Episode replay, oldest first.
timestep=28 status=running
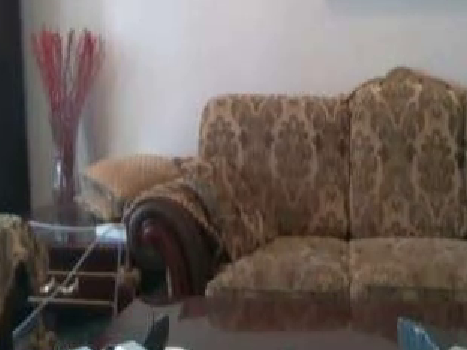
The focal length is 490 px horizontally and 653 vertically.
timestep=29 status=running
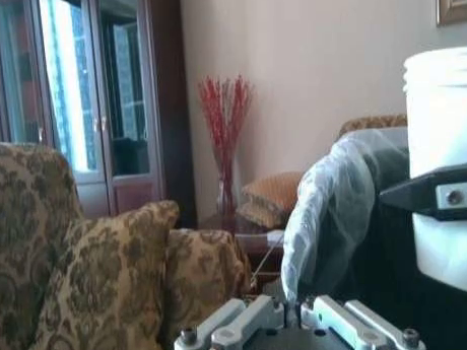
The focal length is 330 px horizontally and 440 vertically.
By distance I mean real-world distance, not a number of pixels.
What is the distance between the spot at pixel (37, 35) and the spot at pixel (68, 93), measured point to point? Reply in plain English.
Close to 0.40 meters.
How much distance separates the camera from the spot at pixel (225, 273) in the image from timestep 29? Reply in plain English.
It's 1.01 meters away.
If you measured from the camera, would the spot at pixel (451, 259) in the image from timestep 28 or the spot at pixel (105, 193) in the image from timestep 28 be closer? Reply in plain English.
the spot at pixel (451, 259) in the image from timestep 28
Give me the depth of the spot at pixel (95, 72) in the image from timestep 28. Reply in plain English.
Approximately 2.77 meters.
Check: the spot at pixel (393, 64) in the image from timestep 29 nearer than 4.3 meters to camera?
yes
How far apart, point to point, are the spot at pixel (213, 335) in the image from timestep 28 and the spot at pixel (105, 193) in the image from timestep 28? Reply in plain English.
The distance is about 1.25 meters.
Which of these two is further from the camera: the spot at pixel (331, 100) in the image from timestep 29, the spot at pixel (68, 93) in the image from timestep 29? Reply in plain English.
The farther one is the spot at pixel (68, 93) in the image from timestep 29.
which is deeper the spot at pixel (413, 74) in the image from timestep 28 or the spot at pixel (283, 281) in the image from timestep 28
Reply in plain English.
The farther one is the spot at pixel (413, 74) in the image from timestep 28.
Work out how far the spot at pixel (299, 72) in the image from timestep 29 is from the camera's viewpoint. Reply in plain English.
2.26 meters or so.
